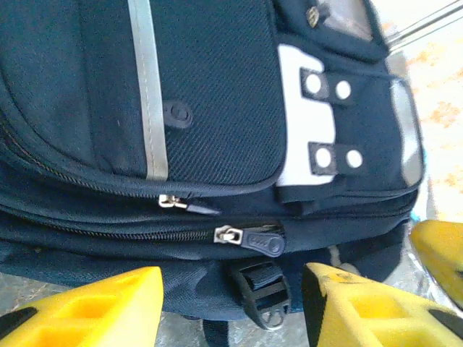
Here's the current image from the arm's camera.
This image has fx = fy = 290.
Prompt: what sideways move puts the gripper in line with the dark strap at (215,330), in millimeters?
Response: 11 millimeters to the left

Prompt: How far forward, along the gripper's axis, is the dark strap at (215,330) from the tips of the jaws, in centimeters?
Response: ~6.2 centimeters

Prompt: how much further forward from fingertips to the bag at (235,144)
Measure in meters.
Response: ~0.086 meters

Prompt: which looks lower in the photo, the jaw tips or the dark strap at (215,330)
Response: the dark strap at (215,330)

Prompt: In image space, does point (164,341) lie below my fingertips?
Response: yes

